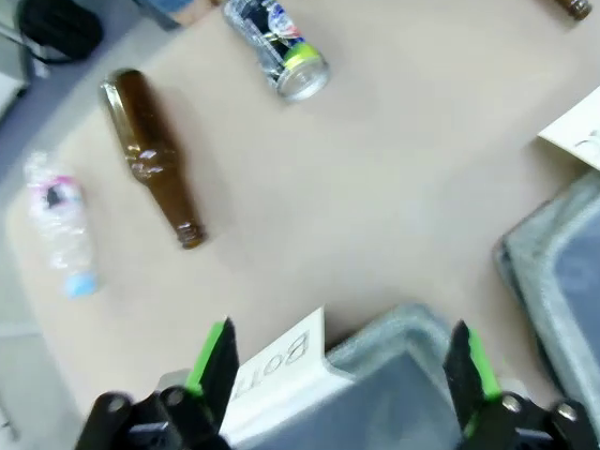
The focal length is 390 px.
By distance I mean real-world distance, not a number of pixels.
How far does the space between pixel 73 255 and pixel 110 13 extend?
1.71 meters

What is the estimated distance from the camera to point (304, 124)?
341mm

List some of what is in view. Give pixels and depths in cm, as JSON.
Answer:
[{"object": "beige desk", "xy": [401, 191], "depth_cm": 31.7}]

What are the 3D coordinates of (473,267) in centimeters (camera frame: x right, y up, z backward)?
(14.3, -3.4, -29.9)

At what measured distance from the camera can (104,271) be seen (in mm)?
390

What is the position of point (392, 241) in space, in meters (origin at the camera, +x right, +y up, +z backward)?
(0.077, -0.014, -0.317)

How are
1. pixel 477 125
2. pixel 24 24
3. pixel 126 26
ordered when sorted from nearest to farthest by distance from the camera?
pixel 477 125, pixel 24 24, pixel 126 26

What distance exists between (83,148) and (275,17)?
0.27 m

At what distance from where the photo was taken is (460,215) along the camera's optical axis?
0.30m

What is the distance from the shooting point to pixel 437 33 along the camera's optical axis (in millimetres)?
315

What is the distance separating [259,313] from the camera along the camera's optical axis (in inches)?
13.48

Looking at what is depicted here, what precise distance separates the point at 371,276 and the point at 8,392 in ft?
6.78

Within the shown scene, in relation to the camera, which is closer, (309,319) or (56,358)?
(309,319)

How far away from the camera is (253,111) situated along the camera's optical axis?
35.4cm

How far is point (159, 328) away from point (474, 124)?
355mm

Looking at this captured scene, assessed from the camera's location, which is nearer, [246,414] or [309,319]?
[246,414]

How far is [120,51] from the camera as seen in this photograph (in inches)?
58.52

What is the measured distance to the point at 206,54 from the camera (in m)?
0.37
